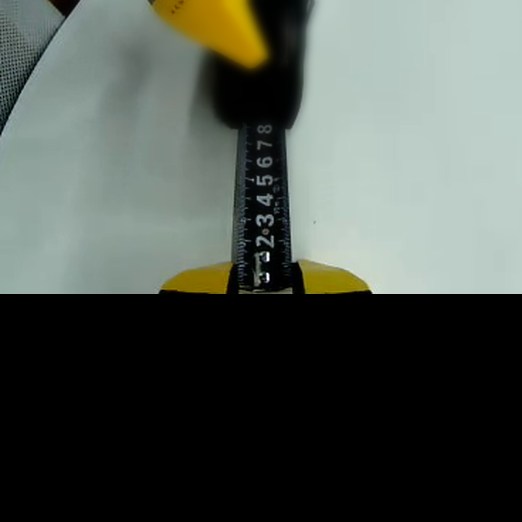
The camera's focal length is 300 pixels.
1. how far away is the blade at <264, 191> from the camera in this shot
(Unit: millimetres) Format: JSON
{"estimate_mm": 132}
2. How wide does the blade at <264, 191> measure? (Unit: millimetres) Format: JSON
{"estimate_mm": 22}
